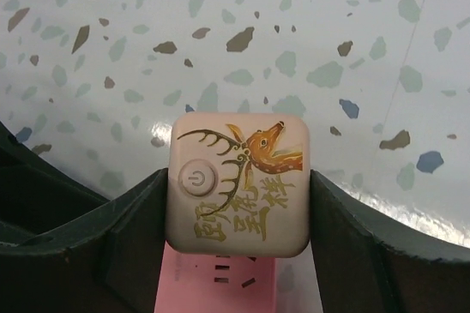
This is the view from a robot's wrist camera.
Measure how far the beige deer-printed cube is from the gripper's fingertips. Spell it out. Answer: Two centimetres
